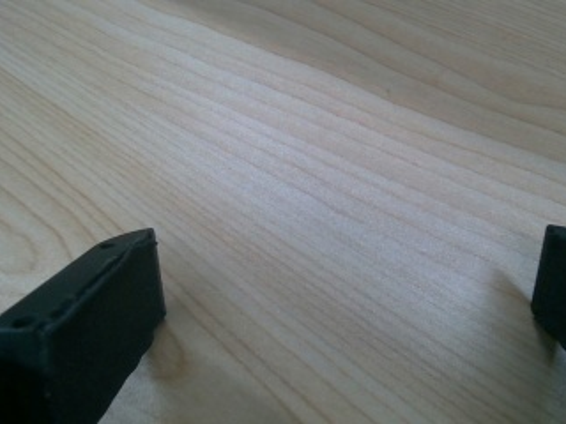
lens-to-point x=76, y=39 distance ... 14.9 centimetres
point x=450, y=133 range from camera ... 12.1 centimetres
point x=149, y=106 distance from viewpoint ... 13.2 centimetres
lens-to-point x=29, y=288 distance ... 10.5 centimetres
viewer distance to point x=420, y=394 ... 8.8 centimetres
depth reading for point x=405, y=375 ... 9.0 centimetres
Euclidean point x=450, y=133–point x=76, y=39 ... 13.9 centimetres
